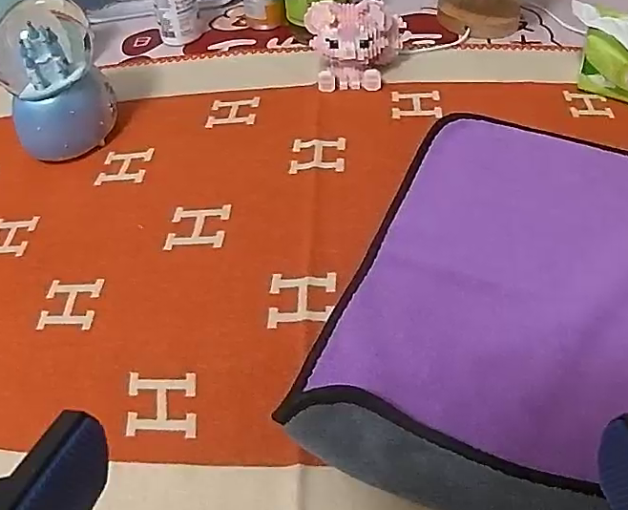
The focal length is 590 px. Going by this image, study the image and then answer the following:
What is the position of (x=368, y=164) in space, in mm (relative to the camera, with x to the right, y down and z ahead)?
(46, -75, 486)

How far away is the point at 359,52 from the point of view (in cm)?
53.0

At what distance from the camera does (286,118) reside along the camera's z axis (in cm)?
53.5

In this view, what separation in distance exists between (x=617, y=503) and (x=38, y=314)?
0.41 meters

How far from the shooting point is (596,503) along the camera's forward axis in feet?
0.88

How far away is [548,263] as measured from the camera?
39.8cm

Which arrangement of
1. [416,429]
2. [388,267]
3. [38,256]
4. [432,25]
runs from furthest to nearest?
[432,25], [38,256], [388,267], [416,429]

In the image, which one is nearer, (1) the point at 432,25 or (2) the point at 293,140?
(2) the point at 293,140

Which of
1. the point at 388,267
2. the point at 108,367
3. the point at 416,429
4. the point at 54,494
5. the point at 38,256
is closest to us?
the point at 54,494

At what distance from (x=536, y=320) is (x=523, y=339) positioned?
19 millimetres

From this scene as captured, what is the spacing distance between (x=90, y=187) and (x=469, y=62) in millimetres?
400

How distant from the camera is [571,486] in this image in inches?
11.05

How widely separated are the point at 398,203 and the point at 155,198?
0.658 feet

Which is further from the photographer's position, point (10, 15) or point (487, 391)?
point (10, 15)

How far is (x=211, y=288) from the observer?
1.357ft

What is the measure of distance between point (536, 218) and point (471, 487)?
0.22 metres

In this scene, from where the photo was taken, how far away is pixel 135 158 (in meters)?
0.52

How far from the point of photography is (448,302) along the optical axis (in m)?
0.39

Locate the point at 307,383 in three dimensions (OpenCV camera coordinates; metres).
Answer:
(-0.004, 0.079, 0.355)

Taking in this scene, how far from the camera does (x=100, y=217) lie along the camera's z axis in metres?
0.47

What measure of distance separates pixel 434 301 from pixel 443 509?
143mm

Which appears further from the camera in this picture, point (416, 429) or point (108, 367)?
point (108, 367)

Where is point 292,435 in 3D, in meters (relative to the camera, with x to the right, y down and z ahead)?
(-0.013, 0.101, 0.319)
